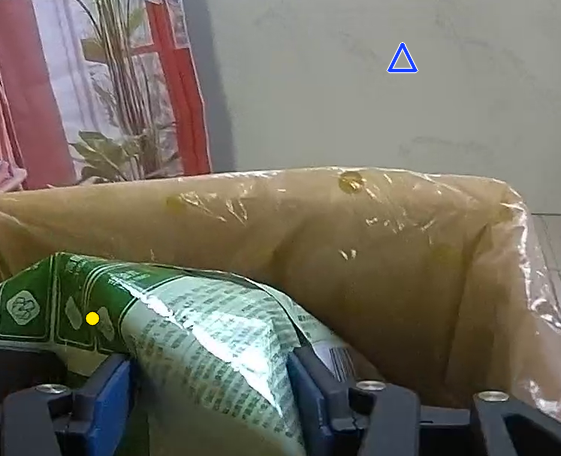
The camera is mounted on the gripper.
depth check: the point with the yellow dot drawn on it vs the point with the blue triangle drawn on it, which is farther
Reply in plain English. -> The point with the blue triangle drawn on it is the farther one.
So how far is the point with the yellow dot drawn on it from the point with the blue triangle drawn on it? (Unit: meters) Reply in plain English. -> About 1.386 m apart.
